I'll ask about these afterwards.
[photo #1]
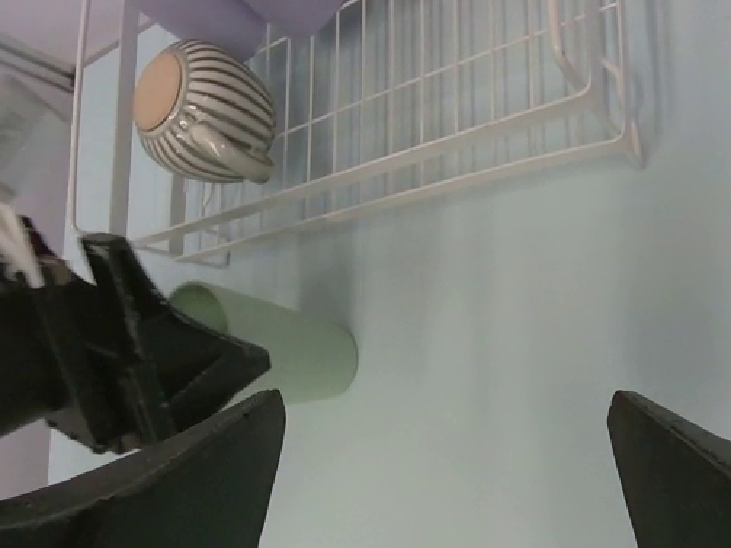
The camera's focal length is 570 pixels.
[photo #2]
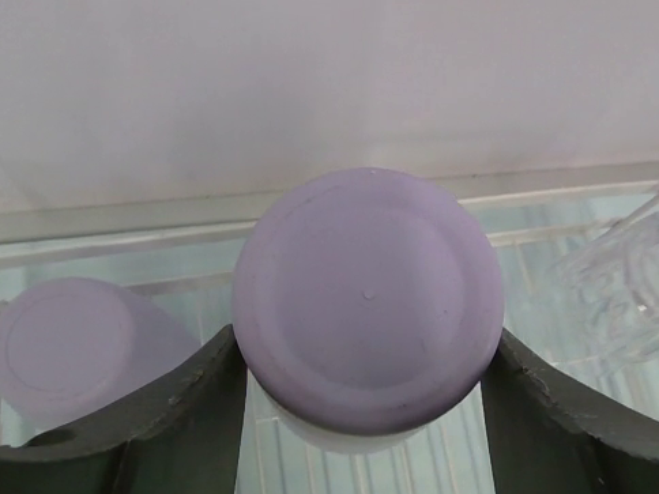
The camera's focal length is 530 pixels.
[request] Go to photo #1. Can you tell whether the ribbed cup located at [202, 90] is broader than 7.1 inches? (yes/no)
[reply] No
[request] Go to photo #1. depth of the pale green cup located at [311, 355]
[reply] From the lens, the pale green cup located at [311, 355] is about 15.5 inches away.
